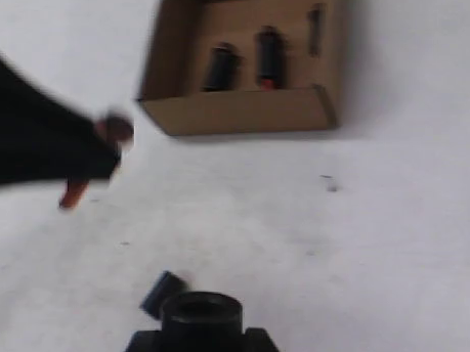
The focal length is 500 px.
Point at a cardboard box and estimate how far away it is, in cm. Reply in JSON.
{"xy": [199, 17], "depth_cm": 51.0}
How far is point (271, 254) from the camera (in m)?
0.35
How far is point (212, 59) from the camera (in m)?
0.46
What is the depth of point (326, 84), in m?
0.35
